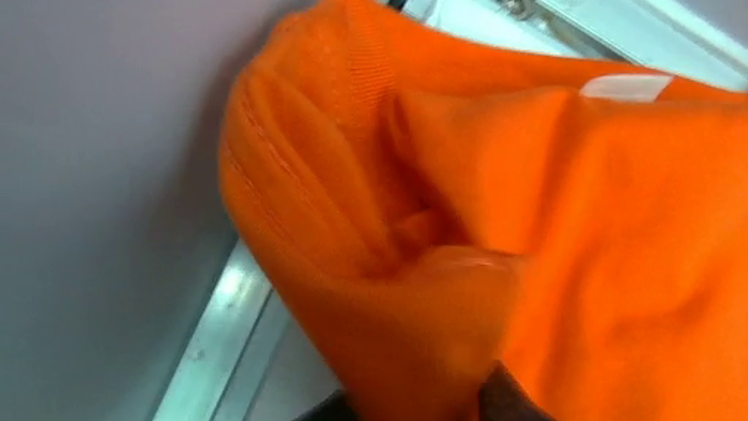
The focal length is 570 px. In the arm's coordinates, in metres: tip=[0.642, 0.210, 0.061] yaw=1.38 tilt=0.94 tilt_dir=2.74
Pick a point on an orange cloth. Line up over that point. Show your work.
Orange cloth: pixel (713, 300)
Going straight down, the gripper lands at: (437, 359)
Gap right in the image ≈ 0.095 m
Gap up in the image ≈ 0.016 m
Image right, in the arm's axes = (cos(yaw), sin(yaw)) = (cos(1.38), sin(1.38)) = (0.190, 0.982)
Image up, in the arm's axes = (-sin(yaw), cos(yaw)) = (-0.982, 0.190)
Move = gap right × image right + gap up × image up = 0.095 × (0.190, 0.982) + 0.016 × (-0.982, 0.190) = (0.002, 0.096) m
Target = tip + move = (0.642, 0.210) + (0.002, 0.096) = (0.644, 0.306) m
Length of the move = √(0.002² + 0.096²) = 0.096 m
Lined up already (within 0.02 m)? 0.096 ≥ 0.02, so no
